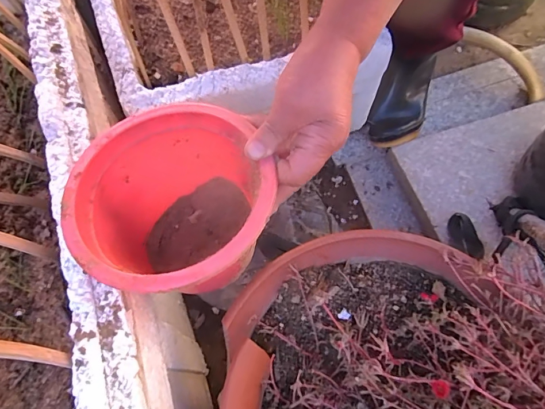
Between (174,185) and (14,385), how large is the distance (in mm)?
218

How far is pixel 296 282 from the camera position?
16.12 inches

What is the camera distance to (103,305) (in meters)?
0.31

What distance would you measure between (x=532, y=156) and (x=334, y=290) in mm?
412

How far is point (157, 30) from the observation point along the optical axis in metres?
0.59

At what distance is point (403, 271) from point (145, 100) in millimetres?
378

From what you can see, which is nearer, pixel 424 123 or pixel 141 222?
pixel 141 222

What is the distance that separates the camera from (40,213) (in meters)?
0.39

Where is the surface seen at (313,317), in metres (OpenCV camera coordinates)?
(0.043, 0.119, 0.411)

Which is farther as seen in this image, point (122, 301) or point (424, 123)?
point (424, 123)

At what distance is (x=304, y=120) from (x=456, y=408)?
0.28 meters

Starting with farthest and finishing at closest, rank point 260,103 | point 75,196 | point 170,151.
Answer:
1. point 260,103
2. point 170,151
3. point 75,196

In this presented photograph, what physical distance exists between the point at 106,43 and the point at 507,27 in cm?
83.1

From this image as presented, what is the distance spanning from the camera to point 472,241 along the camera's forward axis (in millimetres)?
594

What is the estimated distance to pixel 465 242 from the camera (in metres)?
0.61

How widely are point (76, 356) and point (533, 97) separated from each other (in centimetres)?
83.4

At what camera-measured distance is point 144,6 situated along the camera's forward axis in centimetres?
61.4

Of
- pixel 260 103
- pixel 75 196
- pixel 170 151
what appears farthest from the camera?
pixel 260 103

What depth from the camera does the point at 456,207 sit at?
0.64m

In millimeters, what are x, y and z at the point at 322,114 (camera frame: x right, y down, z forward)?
(37, -67, 291)

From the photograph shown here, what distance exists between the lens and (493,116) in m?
0.73

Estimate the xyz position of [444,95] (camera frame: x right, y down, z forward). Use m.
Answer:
(0.338, -0.216, 0.768)

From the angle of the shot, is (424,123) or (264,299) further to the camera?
(424,123)
